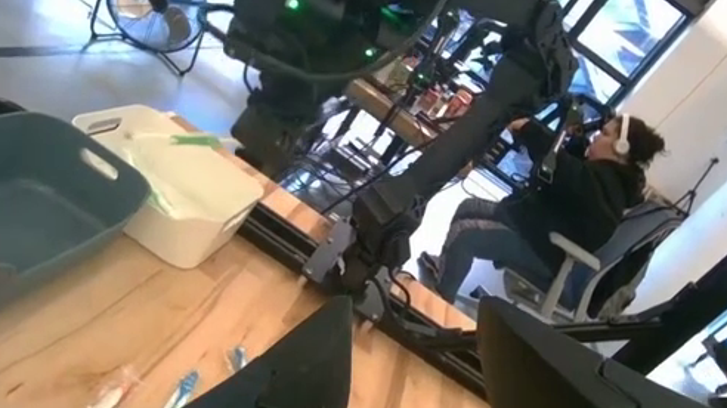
sensor-to-spot at (77, 51) distance (m): 2.58
sensor-to-spot at (622, 321) distance (m): 0.58
sensor-to-spot at (495, 212) distance (m): 2.12
sensor-to-spot at (291, 305) distance (m): 0.60
sensor-to-spot at (670, 355) distance (m): 0.57
sensor-to-spot at (714, 135) distance (m): 3.58
